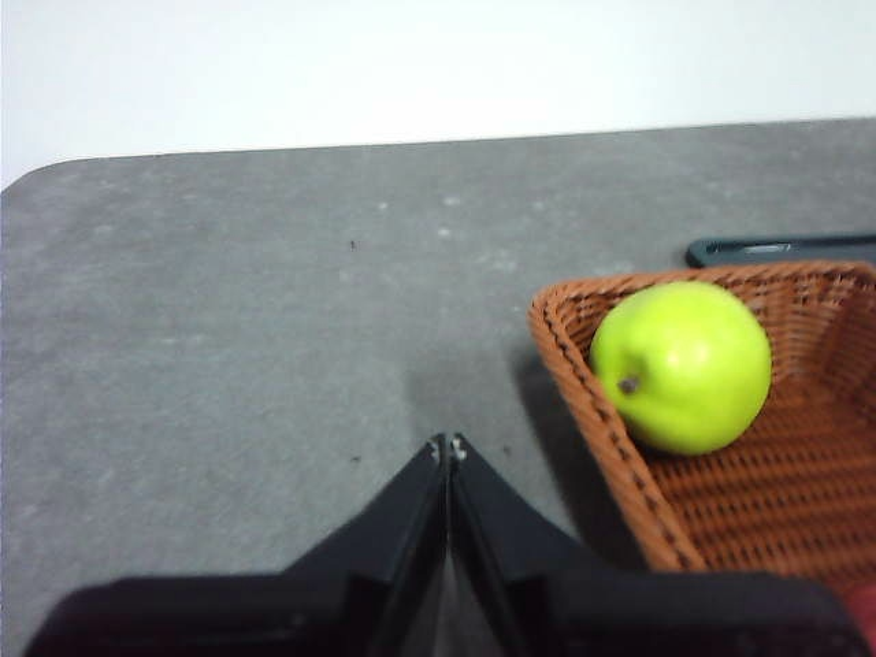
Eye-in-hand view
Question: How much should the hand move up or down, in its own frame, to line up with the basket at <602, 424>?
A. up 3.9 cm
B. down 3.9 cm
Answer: B.

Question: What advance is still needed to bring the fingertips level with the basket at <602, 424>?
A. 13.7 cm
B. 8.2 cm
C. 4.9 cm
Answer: B.

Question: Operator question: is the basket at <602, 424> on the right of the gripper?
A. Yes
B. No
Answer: A.

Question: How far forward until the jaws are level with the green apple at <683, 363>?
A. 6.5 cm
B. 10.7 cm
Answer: B.

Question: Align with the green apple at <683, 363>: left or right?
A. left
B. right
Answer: B.

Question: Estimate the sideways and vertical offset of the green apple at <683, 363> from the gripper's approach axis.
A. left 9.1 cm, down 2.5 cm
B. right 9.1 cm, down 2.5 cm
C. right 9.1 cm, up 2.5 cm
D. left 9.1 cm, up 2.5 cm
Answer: B.

